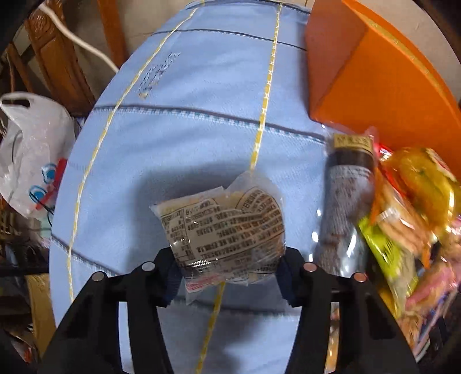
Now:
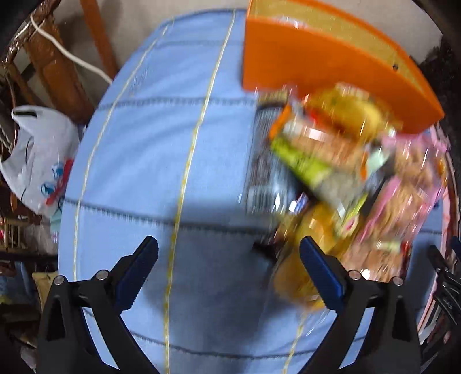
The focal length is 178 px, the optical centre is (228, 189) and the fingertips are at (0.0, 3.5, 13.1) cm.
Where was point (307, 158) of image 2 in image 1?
[390, 244]
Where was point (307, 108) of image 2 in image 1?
[388, 171]
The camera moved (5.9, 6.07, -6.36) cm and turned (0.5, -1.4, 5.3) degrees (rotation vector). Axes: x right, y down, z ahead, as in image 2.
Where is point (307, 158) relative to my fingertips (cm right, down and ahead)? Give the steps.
Same point in image 1: (390, 244)
Lens distortion: too large to triangulate
Depth by eye ≈ 14.8 cm
Right of the camera ≈ 7.1 cm
Down from the camera ≈ -2.9 cm
Offset = (right, down, depth) - fingertips = (7.1, -2.9, 14.8) - (0.0, 3.5, 13.1) = (7.1, -6.4, 1.7) cm
Would closing now pinch that exact spot? no
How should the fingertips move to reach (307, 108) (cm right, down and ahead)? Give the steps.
Same point in image 1: (388, 171)
Lens distortion: too large to triangulate
Depth by eye ≈ 16.4 cm
Right of the camera ≈ 8.5 cm
Down from the camera ≈ -8.8 cm
Offset = (right, down, depth) - fingertips = (8.5, -8.8, 16.4) - (0.0, 3.5, 13.1) = (8.5, -12.3, 3.3) cm
Would closing now pinch that exact spot? no
